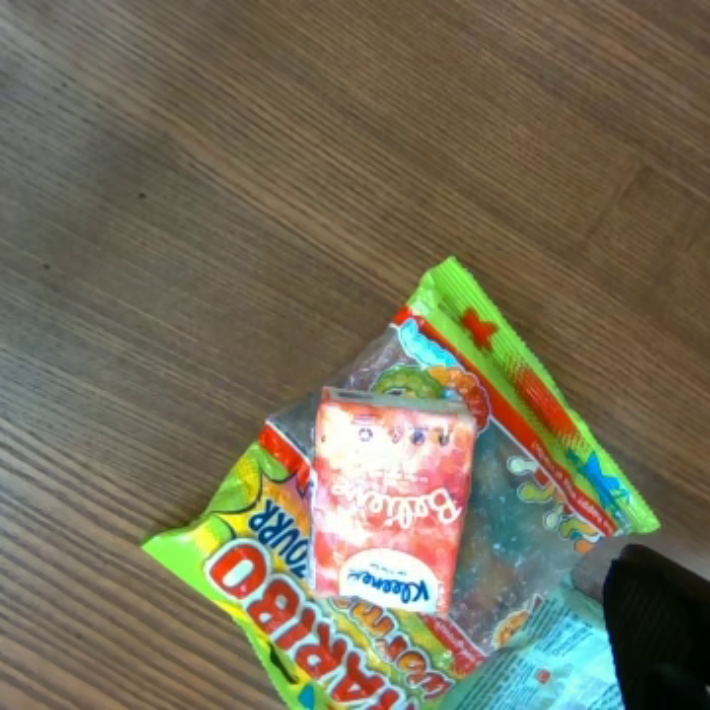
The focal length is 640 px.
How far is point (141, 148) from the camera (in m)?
0.24
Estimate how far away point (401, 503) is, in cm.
21.0
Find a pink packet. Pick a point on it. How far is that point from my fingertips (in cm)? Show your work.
Where the fingertips would meet: pixel (286, 582), depth ≈ 9.5 cm
Pink packet: pixel (393, 440), depth ≈ 20.7 cm
Forward = object depth - fingertip depth = 20.7 - 9.5 = 11.2 cm
Right of the fingertips ≈ 3.3 cm
Down from the fingertips ≈ -0.6 cm
Straight-line distance = √(forward² + right² + down²) = √(11.2² + 3.3² + (-0.6)²) = 11.7 cm
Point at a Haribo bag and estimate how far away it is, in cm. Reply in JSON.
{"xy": [354, 653], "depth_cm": 24.9}
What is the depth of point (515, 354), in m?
0.24
